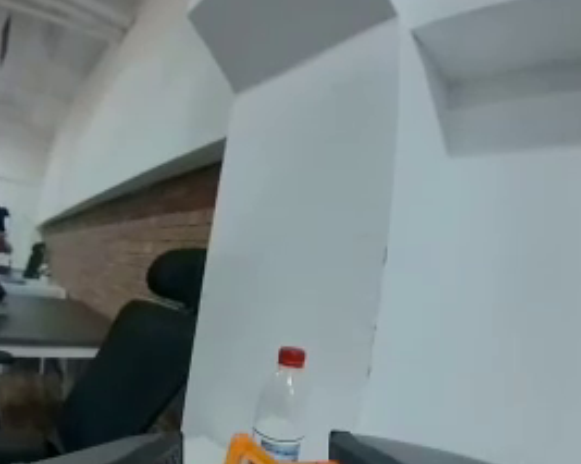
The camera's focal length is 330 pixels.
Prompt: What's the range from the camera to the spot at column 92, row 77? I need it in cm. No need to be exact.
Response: 248

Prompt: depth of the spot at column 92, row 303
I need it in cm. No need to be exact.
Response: 161

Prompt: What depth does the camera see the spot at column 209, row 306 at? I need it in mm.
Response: 577

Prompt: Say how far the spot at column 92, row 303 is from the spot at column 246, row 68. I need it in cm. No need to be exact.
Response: 159

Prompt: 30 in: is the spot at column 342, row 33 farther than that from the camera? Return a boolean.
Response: false

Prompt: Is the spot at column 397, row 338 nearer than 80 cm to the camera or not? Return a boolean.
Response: true

